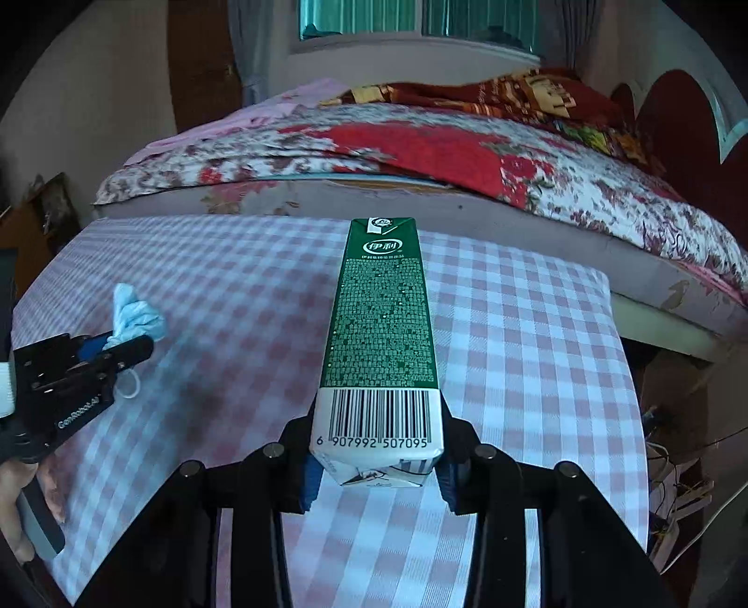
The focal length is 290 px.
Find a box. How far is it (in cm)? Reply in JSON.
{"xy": [377, 408], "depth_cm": 7.9}
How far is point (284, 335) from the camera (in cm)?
21.9
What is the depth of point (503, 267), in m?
0.270
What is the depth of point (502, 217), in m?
0.333
